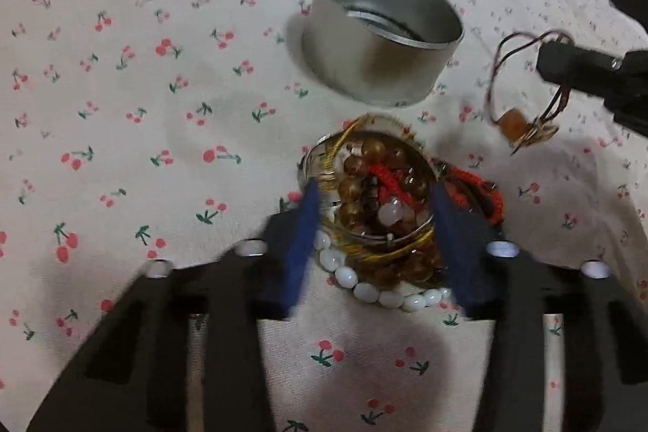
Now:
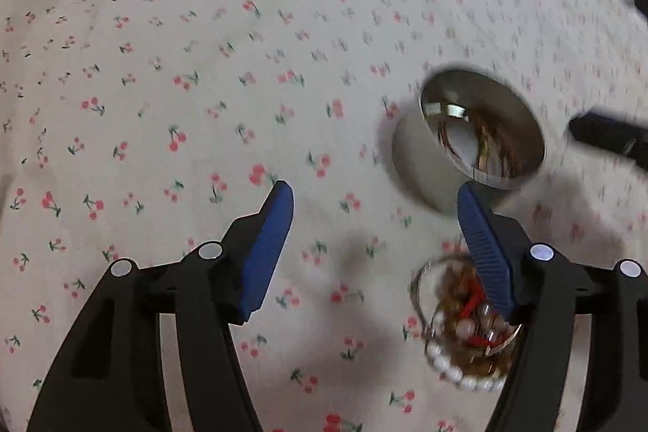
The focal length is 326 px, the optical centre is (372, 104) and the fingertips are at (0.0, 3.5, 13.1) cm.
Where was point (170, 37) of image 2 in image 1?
out of view
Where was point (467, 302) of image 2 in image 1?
[366, 185]
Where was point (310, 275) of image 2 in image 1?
[190, 135]
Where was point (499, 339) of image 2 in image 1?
[403, 231]
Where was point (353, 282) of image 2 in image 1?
[232, 143]
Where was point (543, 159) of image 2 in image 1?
[458, 36]
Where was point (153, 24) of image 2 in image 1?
out of view
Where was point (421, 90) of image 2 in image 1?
out of view
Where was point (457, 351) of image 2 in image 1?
[352, 248]
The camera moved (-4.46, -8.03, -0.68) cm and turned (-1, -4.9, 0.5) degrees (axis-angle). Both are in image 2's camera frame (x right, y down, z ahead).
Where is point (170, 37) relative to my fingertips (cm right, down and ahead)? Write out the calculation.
In image 1: out of view, so can't triangulate
Depth ≈ 22.0 cm
Right of the camera ≈ -16.2 cm
Down from the camera ≈ -5.4 cm
Offset = (right, down, depth) − fingertips = (-16.2, -5.4, 22.0) − (0.0, 3.5, 13.1) = (-16.2, -8.9, 8.9) cm
Would closing now pinch that exact spot? no
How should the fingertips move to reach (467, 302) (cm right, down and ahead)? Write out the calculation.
In image 1: (366, 185)
Lens distortion: too large to triangulate
Depth ≈ 15.2 cm
Right of the camera ≈ 5.3 cm
Down from the camera ≈ 11.0 cm
Offset = (right, down, depth) − fingertips = (5.3, 11.0, 15.2) − (0.0, 3.5, 13.1) = (5.3, 7.5, 2.1) cm
Would closing now pinch that exact spot? no
